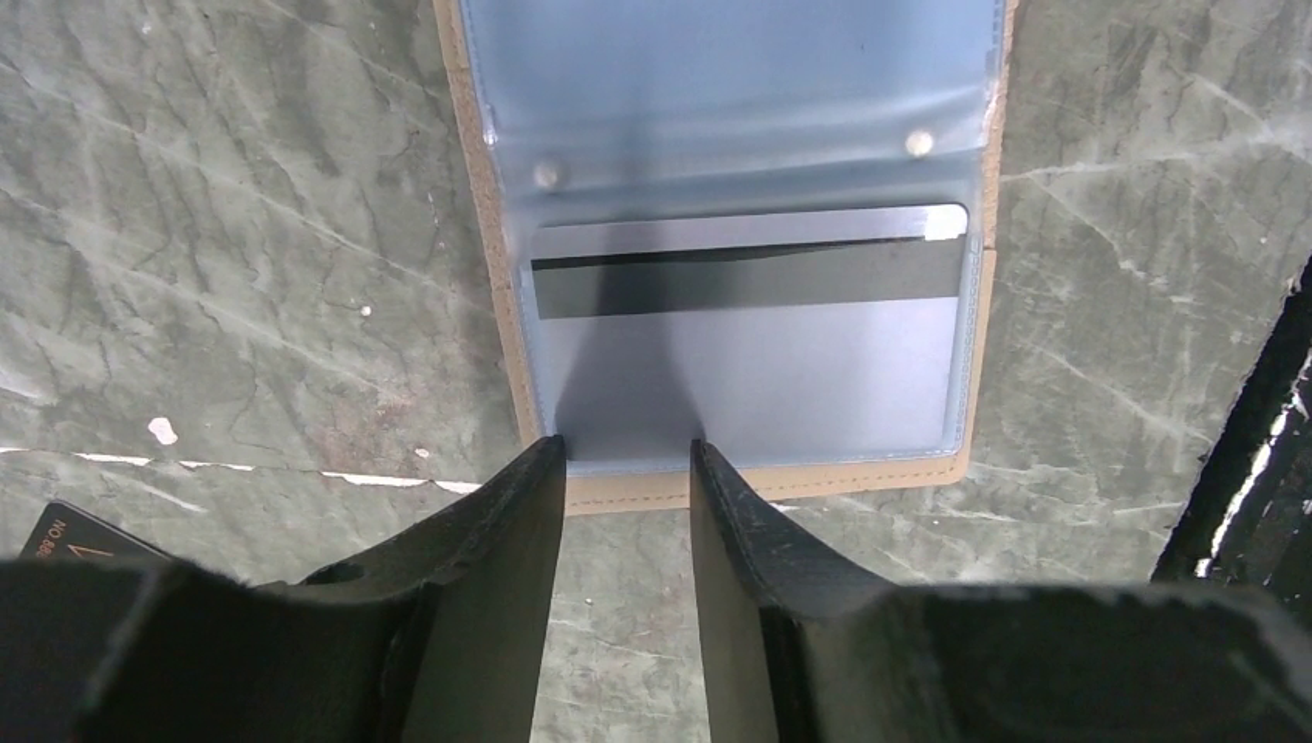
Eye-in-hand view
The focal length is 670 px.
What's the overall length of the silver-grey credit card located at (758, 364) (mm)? ~94 mm
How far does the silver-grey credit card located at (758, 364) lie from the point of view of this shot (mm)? ~144 mm
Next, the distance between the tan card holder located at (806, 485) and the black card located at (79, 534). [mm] ~182 mm
